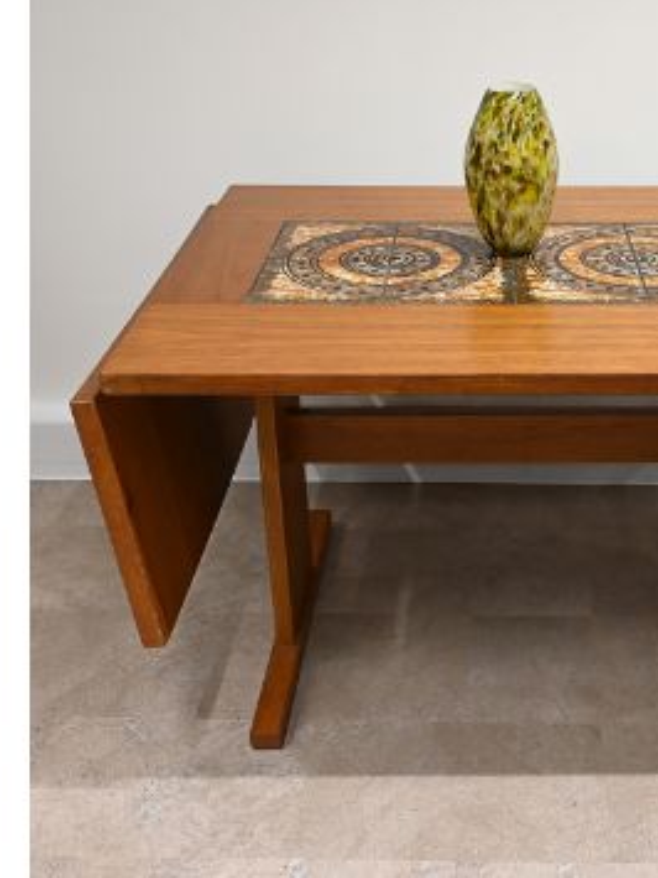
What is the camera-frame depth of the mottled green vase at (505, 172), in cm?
180.4
